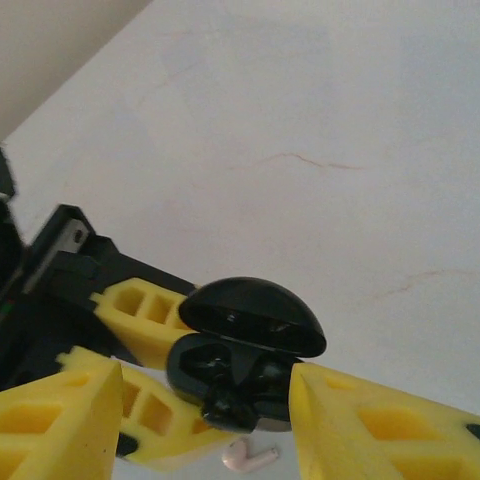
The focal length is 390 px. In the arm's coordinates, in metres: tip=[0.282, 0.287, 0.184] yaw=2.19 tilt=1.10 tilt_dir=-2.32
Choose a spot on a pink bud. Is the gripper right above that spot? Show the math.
Pink bud: at (247, 461)
Spot straight below the gripper: (238, 402)
Offset right in the picture ≈ -0.037 m (measured parallel to the ground, though from here the point appears right of the landing spot)
Offset up in the picture ≈ -0.003 m
Picture right, in the arm's axes = (cos(yaw), sin(yaw)) = (cos(2.19), sin(2.19)) = (-0.580, 0.814)
Picture up, in the arm's axes = (-sin(yaw), cos(yaw)) = (-0.814, -0.580)
Move = offset right × picture right + offset up × picture up = -0.037 × (-0.580, 0.814) + (-0.003) × (-0.814, -0.580) = (0.024, -0.028) m
New position = tip + move = (0.282, 0.287) + (0.024, -0.028) = (0.306, 0.259) m
Distance to move = √(0.024² + (-0.028)²) = 0.037 m
Lined up (within 0.02 m)? 0.037 ≥ 0.02, so no
